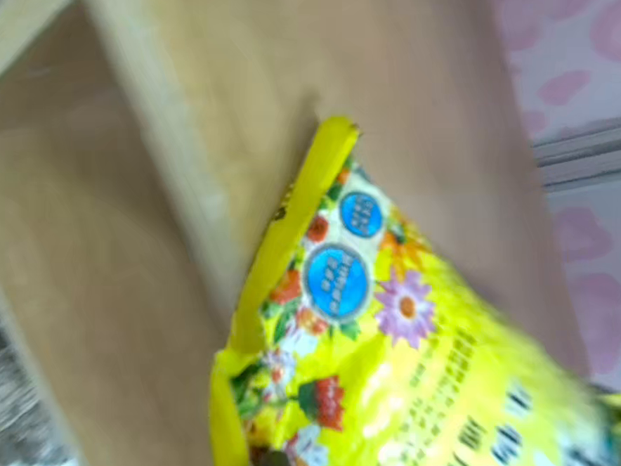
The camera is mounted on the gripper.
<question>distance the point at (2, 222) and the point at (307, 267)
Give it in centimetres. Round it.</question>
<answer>Measured in 3D, the distance from the point at (2, 222) to the point at (307, 267) is 17 cm.</answer>
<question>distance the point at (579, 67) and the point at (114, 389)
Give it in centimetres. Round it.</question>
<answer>Measured in 3D, the distance from the point at (579, 67) to the point at (114, 389) is 41 cm.</answer>
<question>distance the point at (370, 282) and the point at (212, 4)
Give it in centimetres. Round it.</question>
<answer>Measured in 3D, the distance from the point at (370, 282) to the point at (212, 4) is 6 cm.</answer>
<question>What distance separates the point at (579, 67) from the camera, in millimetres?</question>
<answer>Along the camera's viewing axis, the point at (579, 67) is 409 mm out.</answer>
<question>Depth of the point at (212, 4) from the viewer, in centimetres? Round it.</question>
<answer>The depth of the point at (212, 4) is 10 cm.</answer>
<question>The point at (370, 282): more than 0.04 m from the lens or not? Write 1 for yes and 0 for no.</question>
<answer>1</answer>
